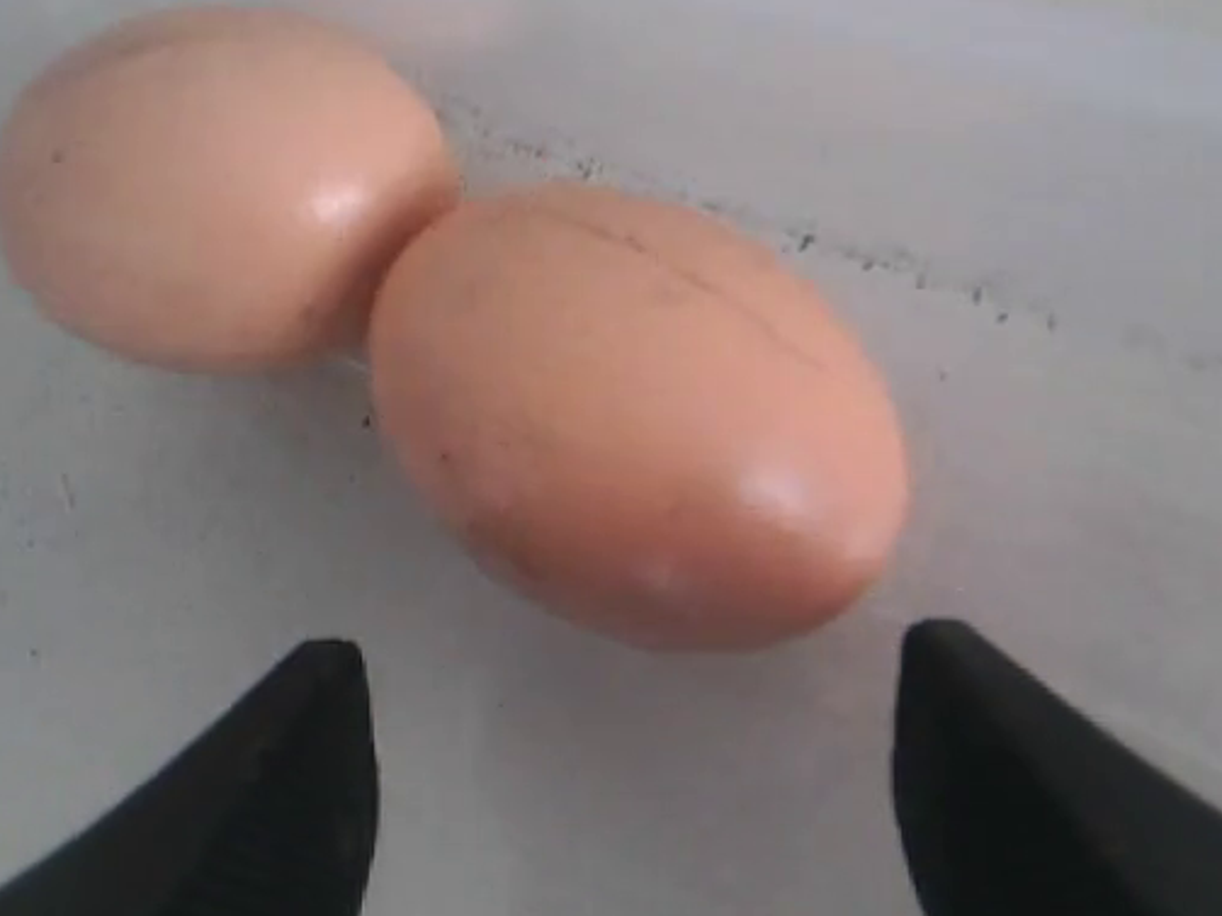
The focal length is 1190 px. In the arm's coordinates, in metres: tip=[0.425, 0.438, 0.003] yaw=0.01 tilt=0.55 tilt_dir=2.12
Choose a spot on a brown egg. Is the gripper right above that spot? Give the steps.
Brown egg: at (645, 421)
Going straight down, the gripper lands at: (679, 695)
Offset right in the picture ~ 0.006 m (as if seen from straight overhead; perspective puts the point's pixel left of the landing spot)
Offset up in the picture ~ 0.029 m
Picture right, in the arm's axes = (cos(yaw), sin(yaw)) = (cos(0.01), sin(0.01)) = (1.000, 0.010)
Picture up, in the arm's axes = (-sin(yaw), cos(yaw)) = (-0.010, 1.000)
Move = offset right * picture right + offset up * picture up = 0.006 * (1.000, 0.010) + 0.029 * (-0.010, 1.000) = (0.006, 0.029) m
Target = tip + move = (0.425, 0.438) + (0.006, 0.029) = (0.431, 0.467) m
Distance to move = sqrt(0.006**2 + 0.029**2) = 0.030 m
Lined up (within 0.02 m)? 0.030 >= 0.02, so no
